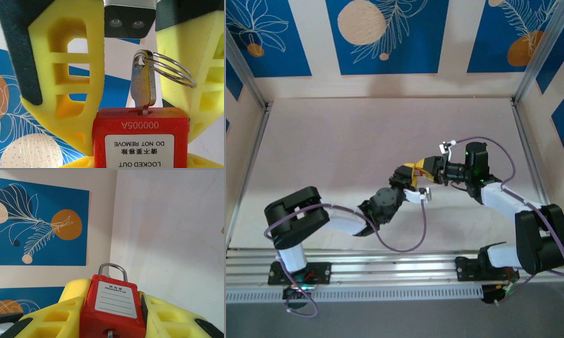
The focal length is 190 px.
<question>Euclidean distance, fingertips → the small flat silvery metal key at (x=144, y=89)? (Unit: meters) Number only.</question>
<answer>0.041</answer>
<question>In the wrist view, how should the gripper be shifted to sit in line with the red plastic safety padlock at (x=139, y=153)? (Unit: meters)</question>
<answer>left 0.001 / up 0.021</answer>
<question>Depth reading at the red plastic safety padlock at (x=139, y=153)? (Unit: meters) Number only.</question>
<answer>0.071</answer>
